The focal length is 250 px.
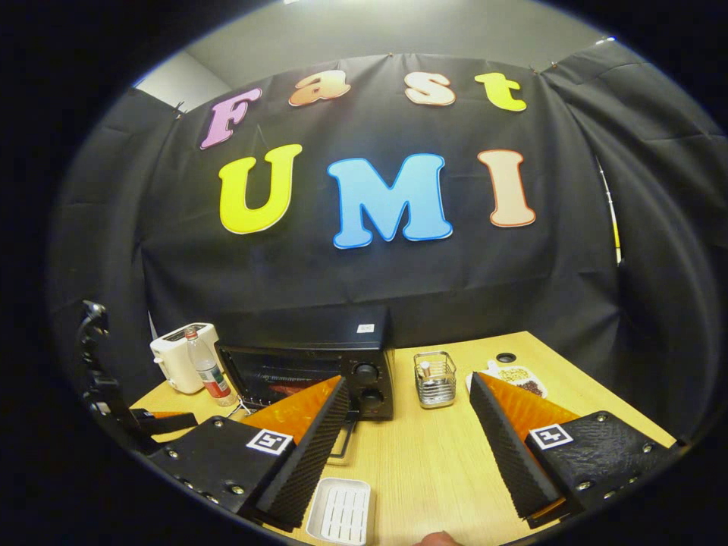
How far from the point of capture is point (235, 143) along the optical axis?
685 millimetres

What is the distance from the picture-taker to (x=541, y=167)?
1.929 feet

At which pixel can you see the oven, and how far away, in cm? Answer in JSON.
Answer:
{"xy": [311, 342], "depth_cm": 39.4}

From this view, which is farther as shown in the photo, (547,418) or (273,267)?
(273,267)

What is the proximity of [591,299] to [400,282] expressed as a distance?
0.709 metres

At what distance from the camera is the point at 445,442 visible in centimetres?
28.8

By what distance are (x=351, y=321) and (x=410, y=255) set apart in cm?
30.0

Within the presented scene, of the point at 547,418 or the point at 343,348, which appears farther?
the point at 343,348

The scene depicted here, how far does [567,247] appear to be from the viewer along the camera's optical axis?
1.936 ft

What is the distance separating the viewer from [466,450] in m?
0.256

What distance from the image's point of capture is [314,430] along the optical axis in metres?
0.082

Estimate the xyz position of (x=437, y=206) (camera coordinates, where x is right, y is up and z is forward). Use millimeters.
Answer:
(204, 218, 650)

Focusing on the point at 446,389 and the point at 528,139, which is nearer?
the point at 446,389

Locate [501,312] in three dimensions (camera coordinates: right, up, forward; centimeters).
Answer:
(42.4, -13.9, 65.7)

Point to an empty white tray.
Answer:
(340,512)

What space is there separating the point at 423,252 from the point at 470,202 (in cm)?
22.7

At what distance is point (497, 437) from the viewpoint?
0.234 feet

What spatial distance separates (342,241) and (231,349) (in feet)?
1.445

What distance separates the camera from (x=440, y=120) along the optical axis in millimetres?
620
